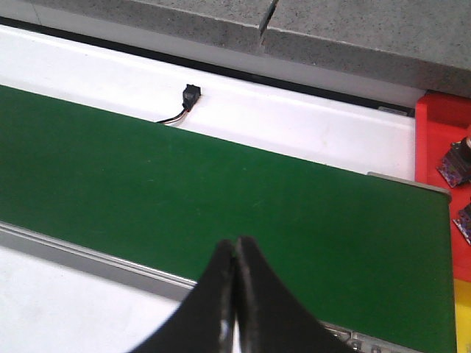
Query: Depth reading at the red tray at <442, 114>? Use a full sentence.
Result: In camera coordinates, the red tray at <442, 114> has a depth of 468 mm.
Query: left/right distance from the fingertips to the red tray at <442, 114>
Use a full sentence.
Result: For the fingers to line up with the red tray at <442, 114>, the hand should shift 268 mm right.
